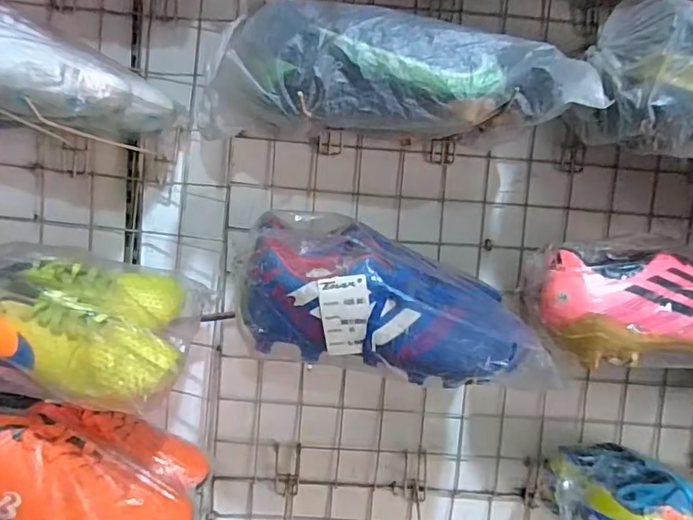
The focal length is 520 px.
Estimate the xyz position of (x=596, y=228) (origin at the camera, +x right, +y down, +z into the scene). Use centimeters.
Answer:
(29.4, -3.7, 62.3)

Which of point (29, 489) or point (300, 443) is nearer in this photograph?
point (29, 489)

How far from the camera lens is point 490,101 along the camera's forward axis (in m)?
0.418

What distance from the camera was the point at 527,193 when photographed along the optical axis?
0.616m

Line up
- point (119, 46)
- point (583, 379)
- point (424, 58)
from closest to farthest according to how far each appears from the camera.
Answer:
point (424, 58)
point (119, 46)
point (583, 379)

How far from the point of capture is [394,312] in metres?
0.431

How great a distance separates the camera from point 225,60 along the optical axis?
1.426 ft

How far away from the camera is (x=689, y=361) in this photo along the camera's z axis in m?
0.476

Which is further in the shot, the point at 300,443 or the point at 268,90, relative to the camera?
the point at 300,443

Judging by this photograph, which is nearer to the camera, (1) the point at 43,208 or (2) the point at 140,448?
(2) the point at 140,448

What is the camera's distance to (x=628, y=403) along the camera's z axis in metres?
0.658

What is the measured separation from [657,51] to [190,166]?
463 millimetres

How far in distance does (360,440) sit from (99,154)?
45.9cm

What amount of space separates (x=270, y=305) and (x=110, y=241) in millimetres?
263

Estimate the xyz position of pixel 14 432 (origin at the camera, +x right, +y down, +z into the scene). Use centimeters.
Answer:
(-28.9, 15.0, 44.4)

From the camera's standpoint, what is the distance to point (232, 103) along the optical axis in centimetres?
46.3

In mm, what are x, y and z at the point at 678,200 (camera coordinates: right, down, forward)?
(388, -70, 622)

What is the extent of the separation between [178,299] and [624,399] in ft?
1.801

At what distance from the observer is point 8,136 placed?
1.861 ft

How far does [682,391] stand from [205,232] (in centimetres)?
60.8

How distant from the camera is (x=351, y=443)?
646 millimetres

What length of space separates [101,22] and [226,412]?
47.2 cm

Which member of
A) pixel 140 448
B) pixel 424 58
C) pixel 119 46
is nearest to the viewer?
pixel 424 58
